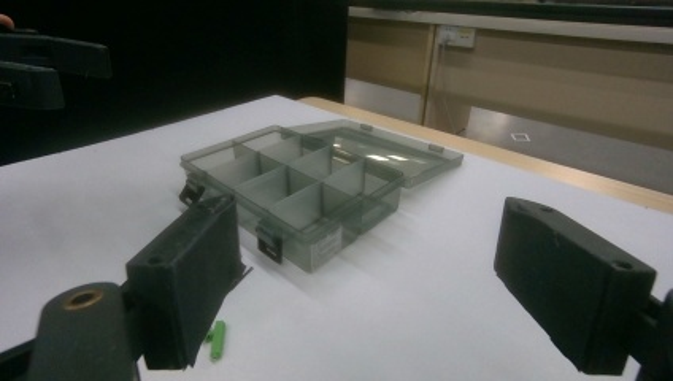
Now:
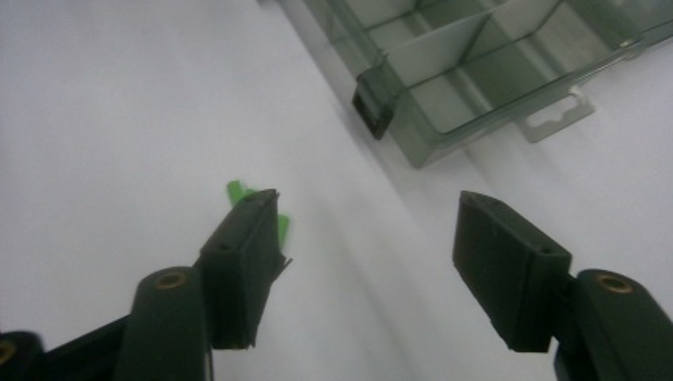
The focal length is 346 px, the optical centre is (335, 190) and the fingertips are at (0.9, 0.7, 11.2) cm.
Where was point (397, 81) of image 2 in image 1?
[276, 218]
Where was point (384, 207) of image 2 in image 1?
[294, 300]
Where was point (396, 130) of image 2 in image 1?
[288, 252]
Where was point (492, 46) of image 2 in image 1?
[340, 201]
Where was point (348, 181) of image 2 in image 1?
[265, 293]
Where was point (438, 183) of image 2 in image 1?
[328, 277]
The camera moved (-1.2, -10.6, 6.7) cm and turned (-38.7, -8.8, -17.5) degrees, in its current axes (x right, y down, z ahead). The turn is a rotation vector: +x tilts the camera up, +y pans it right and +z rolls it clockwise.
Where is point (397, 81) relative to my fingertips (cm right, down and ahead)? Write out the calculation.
Match in image 1: (276, 218)
Lens distortion: small
Corrected for the turn = (276, 218) rotated by (38.7, 8.8, 17.5) degrees = (359, -55)
Disparity in y = -55 - 81 = -136 px
Pixels from centre = -55 - 190 = -245 px
Depth = (focal length × move down - pixels from centre × move ahead) / disparity = (346 × (-10.6) - (-245) × 6.7) / (-136) = (-3667.6 - (-1641.5)) / (-136) = -2026.1 / (-136) = 14.9 cm
Right of the camera = (x - centre x) × depth / focal length = (397 - 335) × 14.9 / 346 = 2.7 cm
Down from the camera = (y - centre y) × depth / focal length = (81 - 190) × 14.9 / 346 = -4.7 cm
From the fingertips = (right, down, depth) - fingertips = (2.7, -4.7, 14.9) - (0.9, 0.7, 11.2) = (1.8, -5.4, 3.7) cm
Would closing now pinch that exact spot? no
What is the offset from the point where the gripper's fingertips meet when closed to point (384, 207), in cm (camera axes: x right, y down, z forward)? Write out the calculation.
Match in image 1: (294, 300)
Lens distortion: small
Corrected for the turn = (294, 300) rotated by (38.7, 8.8, 17.5) degrees = (354, 50)
Disparity in y = 50 - 207 = -157 px
Pixels from centre = 50 - 190 = -140 px
Depth = (focal length × move down - pixels from centre × move ahead) / disparity = (346 × (-10.6) - (-140) × 6.7) / (-157) = (-3667.6 - (-938)) / (-157) = -2729.6 / (-157) = 17.4 cm
Right of the camera = (x - centre x) × depth / focal length = (384 - 335) × 17.4 / 346 = 2.5 cm
Down from the camera = (y - centre y) × depth / focal length = (207 - 190) × 17.4 / 346 = 0.9 cm
From the fingertips = (right, down, depth) - fingertips = (2.5, 0.9, 17.4) - (0.9, 0.7, 11.2) = (1.6, 0.2, 6.2) cm
Would closing now pinch that exact spot? no
